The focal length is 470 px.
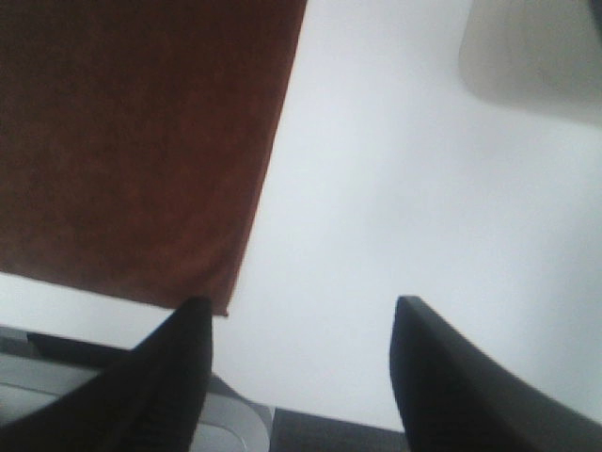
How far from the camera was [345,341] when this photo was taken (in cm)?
36.0

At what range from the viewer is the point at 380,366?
1.186 feet

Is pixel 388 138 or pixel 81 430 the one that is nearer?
pixel 81 430

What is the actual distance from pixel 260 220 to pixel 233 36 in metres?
0.132

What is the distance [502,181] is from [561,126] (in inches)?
2.07

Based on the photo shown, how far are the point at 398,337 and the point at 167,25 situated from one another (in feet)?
0.967

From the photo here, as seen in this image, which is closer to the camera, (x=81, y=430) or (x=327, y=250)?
(x=81, y=430)

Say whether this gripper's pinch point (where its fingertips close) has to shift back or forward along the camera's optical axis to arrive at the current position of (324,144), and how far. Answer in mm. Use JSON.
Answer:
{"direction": "forward", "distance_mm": 218}

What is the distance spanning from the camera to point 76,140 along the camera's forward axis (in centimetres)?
34.6

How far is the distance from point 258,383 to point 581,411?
0.809 ft

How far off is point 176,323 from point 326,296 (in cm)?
26.3

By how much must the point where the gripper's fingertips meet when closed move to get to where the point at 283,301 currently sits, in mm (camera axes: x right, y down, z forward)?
(-14, 39, 237)

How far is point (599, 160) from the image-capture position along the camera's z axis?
33.0 centimetres

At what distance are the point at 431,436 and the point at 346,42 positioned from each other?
0.284 metres

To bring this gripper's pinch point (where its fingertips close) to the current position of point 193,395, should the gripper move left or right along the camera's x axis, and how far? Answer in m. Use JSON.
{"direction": "left", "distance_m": 0.023}

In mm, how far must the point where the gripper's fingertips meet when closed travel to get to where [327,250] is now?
230

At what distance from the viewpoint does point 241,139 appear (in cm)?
34.0

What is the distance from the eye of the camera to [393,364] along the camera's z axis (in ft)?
0.387

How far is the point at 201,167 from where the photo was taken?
34.4 cm

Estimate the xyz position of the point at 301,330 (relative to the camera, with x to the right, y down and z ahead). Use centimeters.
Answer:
(0.0, 9.2, 36.0)

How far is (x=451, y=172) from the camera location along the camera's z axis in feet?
1.106

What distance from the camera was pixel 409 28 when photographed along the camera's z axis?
0.325 m

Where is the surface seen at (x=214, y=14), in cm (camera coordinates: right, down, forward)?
(-6.0, -13.6, 32.9)

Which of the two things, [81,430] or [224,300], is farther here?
[224,300]

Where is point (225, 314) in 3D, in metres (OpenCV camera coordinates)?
(-0.058, 0.081, 0.361)
